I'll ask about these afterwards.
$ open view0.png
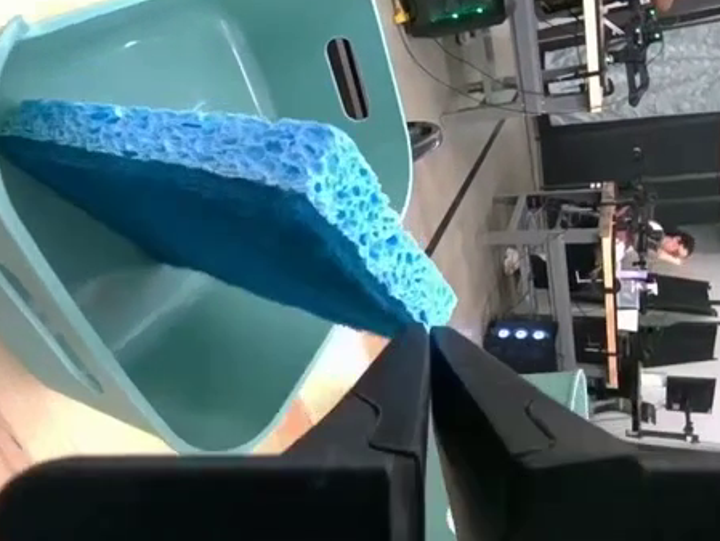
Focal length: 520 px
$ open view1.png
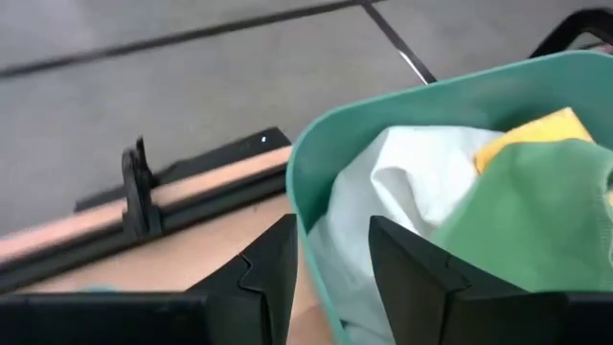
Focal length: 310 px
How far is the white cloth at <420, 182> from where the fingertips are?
9cm
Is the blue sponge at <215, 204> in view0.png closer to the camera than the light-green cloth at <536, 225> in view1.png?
yes
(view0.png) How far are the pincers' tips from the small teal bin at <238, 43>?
15cm
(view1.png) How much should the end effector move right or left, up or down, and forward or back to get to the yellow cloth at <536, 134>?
right by 15cm, up by 1cm, forward by 11cm
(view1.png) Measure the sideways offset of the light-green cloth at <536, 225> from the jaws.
right by 11cm
